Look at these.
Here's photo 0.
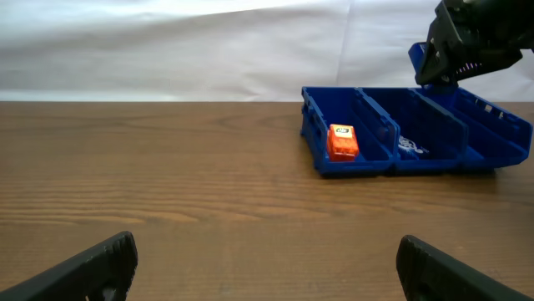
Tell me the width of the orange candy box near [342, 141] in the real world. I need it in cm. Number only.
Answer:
4.2
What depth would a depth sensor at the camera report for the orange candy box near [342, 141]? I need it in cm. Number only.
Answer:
38.5
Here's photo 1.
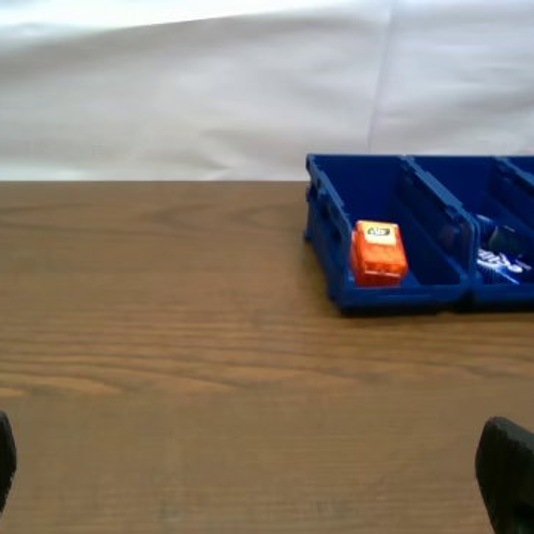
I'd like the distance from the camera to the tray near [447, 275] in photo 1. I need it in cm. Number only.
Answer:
38.2
